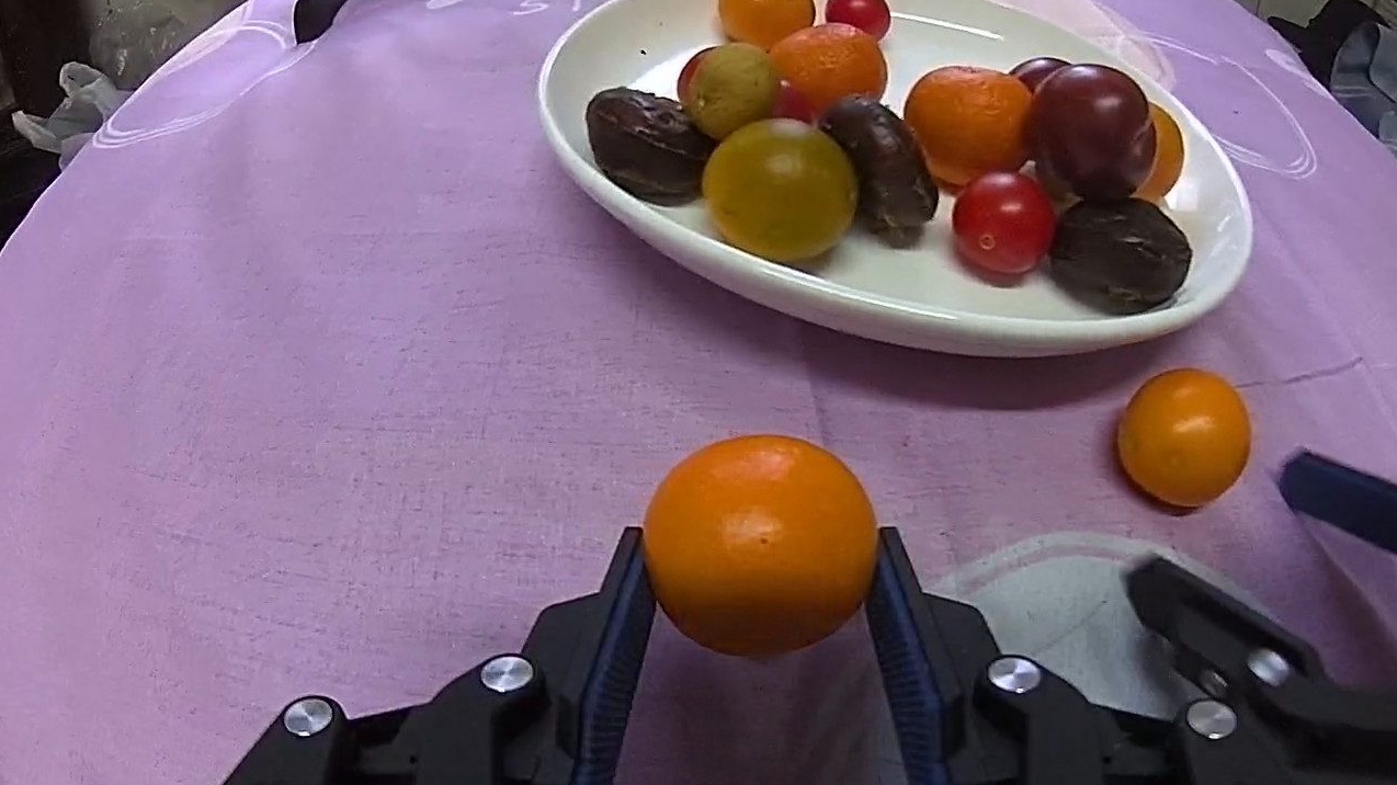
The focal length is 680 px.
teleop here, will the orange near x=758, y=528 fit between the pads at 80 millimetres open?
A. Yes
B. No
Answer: A
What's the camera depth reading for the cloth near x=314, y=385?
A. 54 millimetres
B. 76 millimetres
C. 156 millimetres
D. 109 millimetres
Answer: C
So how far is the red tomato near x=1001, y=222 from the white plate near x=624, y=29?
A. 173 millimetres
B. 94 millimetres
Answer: A
